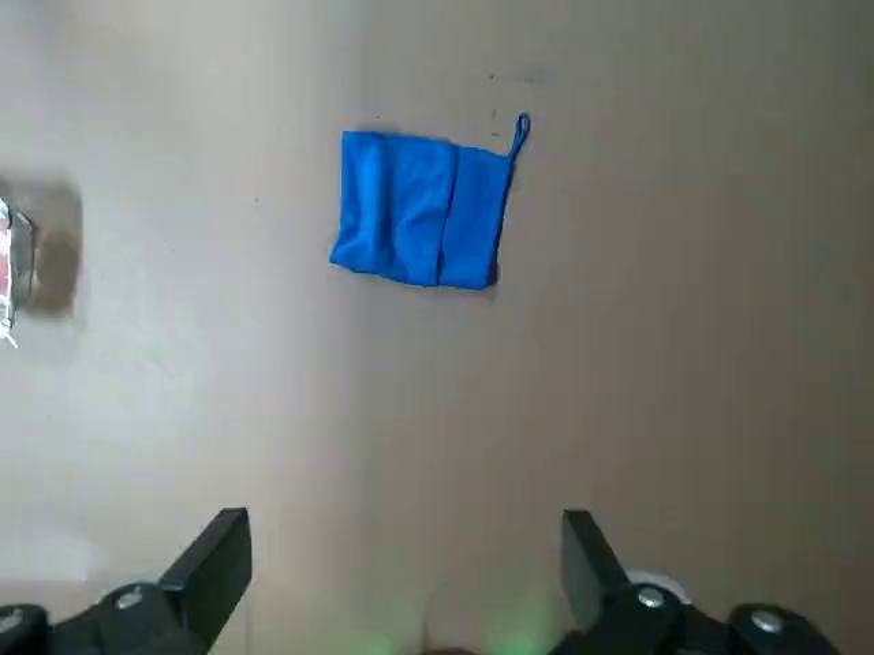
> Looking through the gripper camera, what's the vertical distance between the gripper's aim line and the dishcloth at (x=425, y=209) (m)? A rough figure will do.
0.13 m up
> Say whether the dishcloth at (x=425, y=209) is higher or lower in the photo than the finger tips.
higher
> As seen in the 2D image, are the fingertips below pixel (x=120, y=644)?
no
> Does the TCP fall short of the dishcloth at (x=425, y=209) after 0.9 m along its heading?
no
